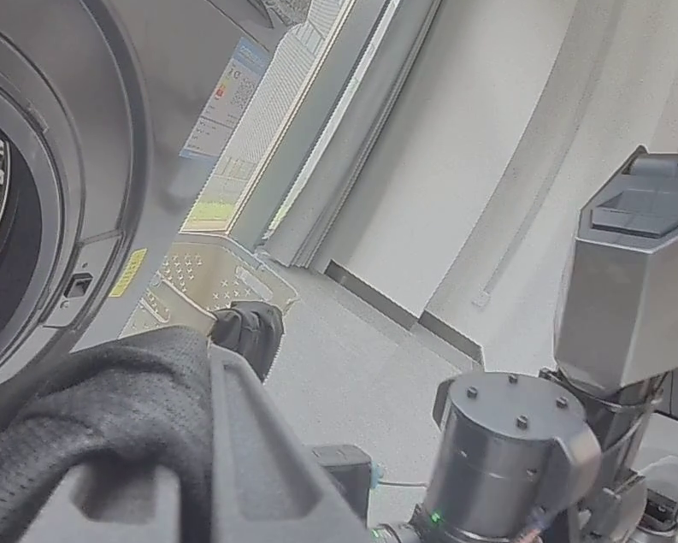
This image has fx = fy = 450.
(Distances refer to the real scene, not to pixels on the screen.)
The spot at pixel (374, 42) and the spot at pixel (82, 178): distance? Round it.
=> 2.0 meters
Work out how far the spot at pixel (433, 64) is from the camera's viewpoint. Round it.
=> 2.1 meters
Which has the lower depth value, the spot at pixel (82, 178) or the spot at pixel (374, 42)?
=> the spot at pixel (82, 178)
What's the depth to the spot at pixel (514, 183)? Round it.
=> 2.3 meters
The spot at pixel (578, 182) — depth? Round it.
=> 2.2 meters
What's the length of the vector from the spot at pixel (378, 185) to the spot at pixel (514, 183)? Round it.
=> 0.7 meters
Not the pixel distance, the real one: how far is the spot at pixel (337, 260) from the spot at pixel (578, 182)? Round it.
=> 1.3 meters
